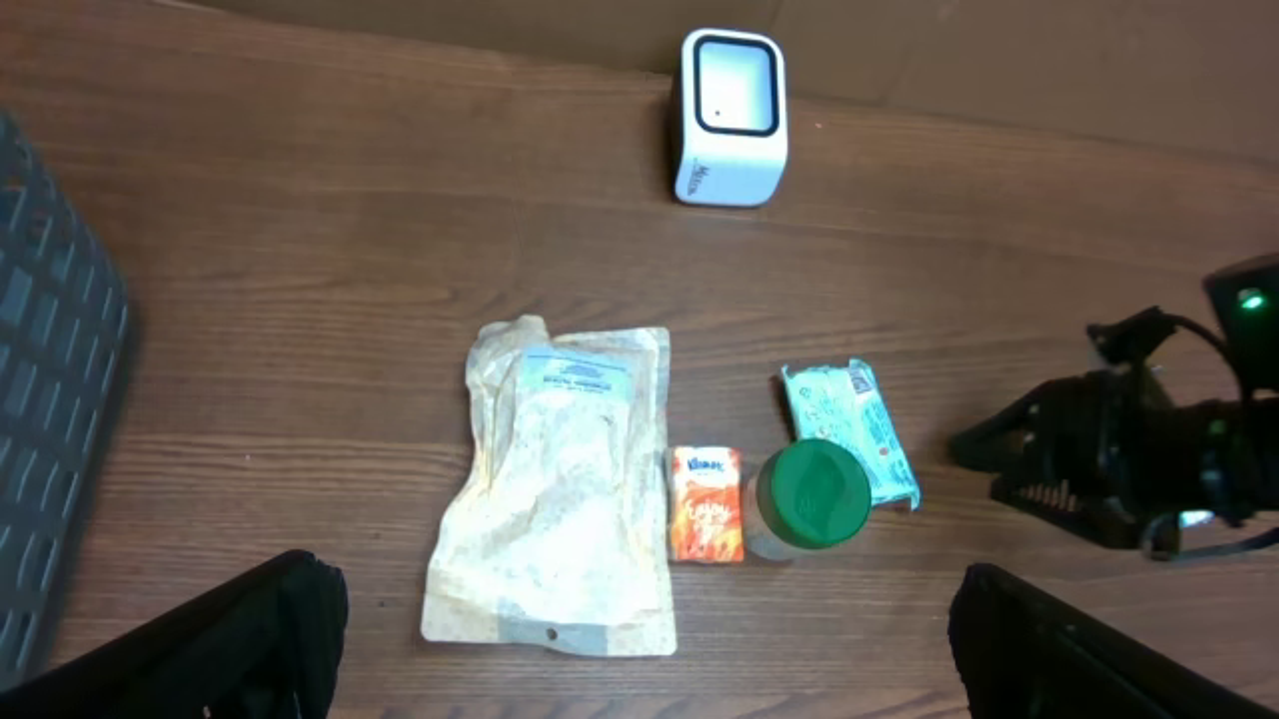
**Question:** In standard image pixel coordinates, would the check x(the pale pouch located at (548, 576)) < x(the bottle located at (806, 498)) pass?
A: no
B: yes
**Answer:** B

**Question:** To pan the camera from the pale pouch toward the bottle located at (806, 498), which way should it turn, left or right?
A: right
B: left
**Answer:** A

